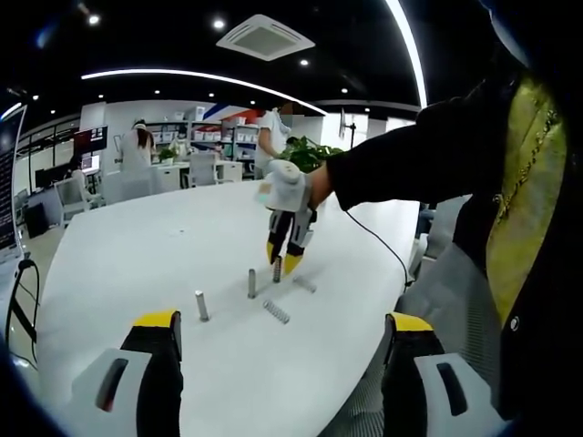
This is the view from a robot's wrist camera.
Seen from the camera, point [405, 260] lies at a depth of 498 millimeters.
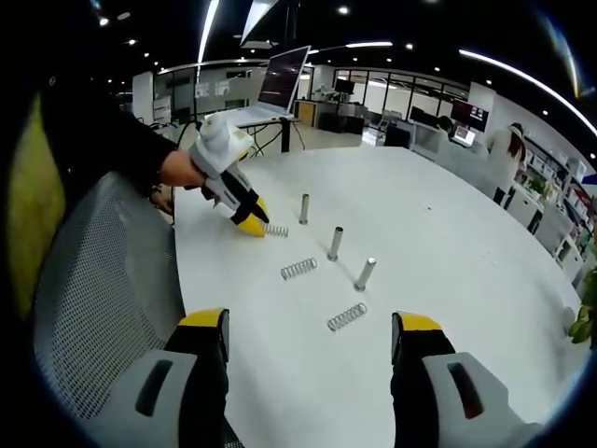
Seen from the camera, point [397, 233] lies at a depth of 371 millimeters.
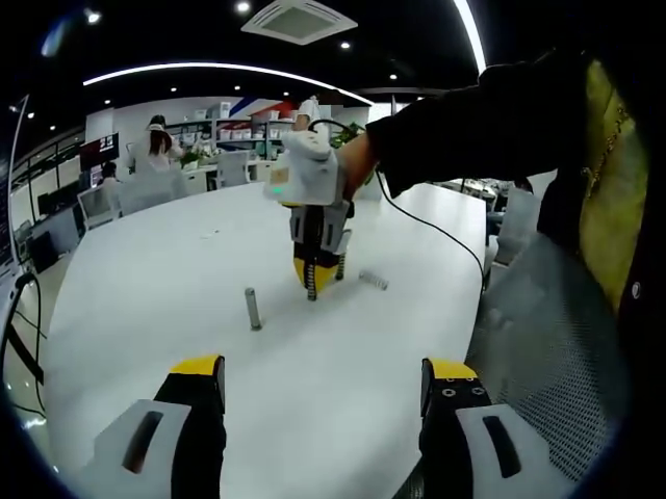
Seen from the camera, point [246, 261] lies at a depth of 402 millimeters.
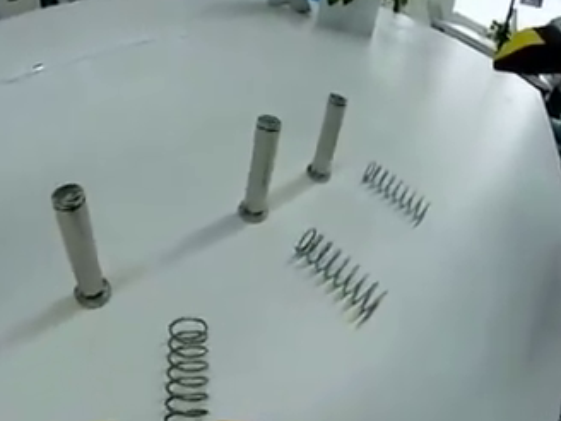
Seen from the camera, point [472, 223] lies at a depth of 257 millimeters.
